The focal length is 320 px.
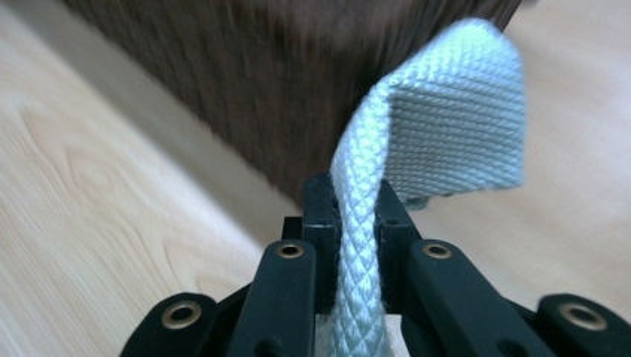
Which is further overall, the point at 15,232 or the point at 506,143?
the point at 15,232

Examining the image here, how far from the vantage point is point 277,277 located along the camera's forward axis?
6.2cm

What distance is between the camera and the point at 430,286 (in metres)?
0.061

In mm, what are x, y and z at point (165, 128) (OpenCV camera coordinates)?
(-103, -34, 223)

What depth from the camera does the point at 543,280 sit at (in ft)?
0.570

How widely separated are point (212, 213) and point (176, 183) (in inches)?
1.28

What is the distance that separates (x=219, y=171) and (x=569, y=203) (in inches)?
8.62

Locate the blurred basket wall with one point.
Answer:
(261, 73)

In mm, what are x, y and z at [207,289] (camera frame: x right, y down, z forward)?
(-56, 58, 169)

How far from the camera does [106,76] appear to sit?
248mm

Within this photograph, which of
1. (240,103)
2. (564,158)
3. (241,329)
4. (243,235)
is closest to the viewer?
(241,329)

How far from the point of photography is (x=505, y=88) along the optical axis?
10.2 cm

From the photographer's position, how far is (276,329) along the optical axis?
5.0cm

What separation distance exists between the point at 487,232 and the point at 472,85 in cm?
12.2

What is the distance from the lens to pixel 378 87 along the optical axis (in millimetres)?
91

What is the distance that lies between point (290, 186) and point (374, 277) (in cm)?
11.2

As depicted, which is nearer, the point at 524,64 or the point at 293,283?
the point at 293,283

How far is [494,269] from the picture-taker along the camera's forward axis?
6.95 inches

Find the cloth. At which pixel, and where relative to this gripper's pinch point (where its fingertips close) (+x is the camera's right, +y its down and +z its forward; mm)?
[454, 112], offset (35, -27, -10)
